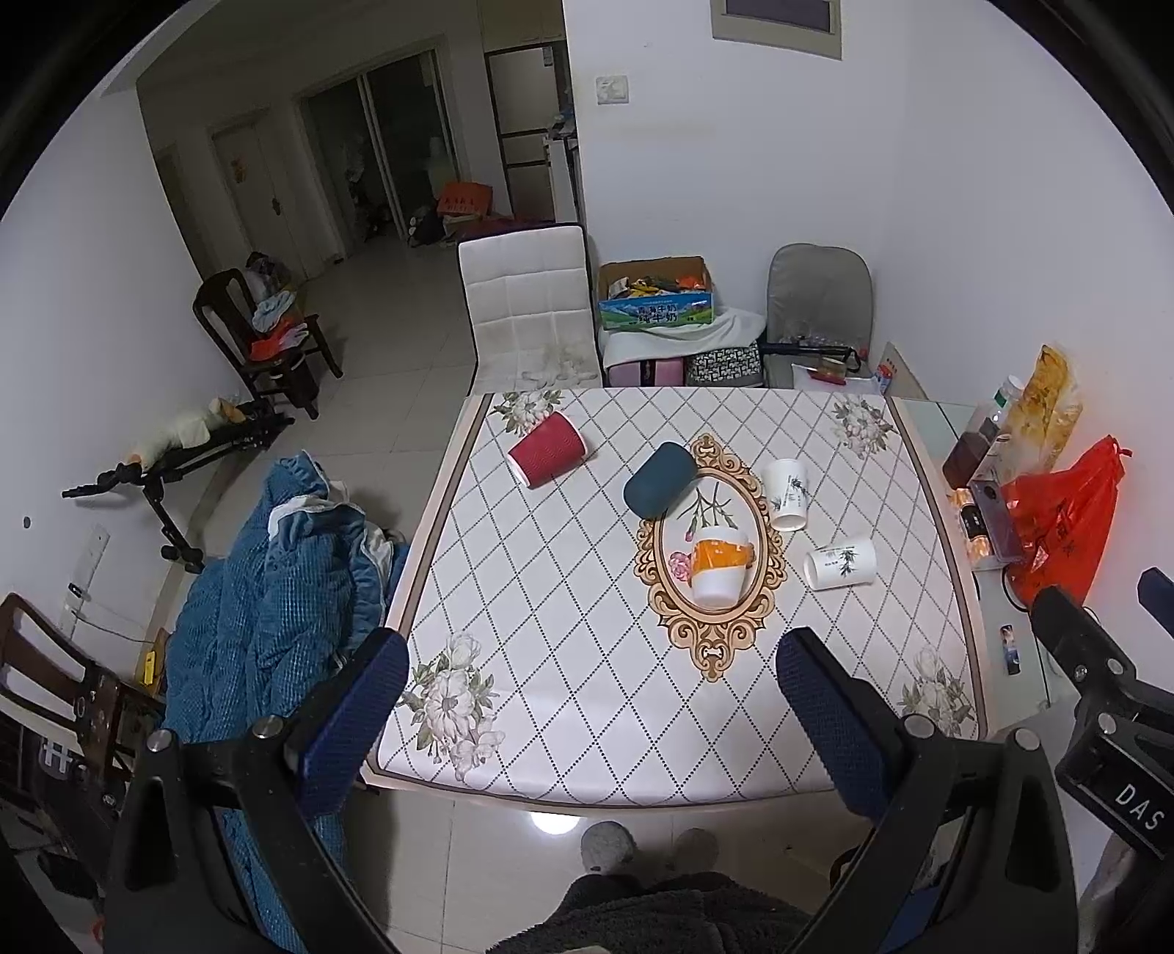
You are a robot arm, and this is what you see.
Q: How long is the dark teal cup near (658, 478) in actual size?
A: roughly 12.4 centimeters
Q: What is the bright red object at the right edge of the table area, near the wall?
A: It is a red plastic bag.
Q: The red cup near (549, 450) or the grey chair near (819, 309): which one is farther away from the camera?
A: the grey chair
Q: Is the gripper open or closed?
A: It is open.
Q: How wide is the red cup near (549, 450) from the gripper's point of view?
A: roughly 12.1 centimeters
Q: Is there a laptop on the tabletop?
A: No, there is no laptop on the tabletop.
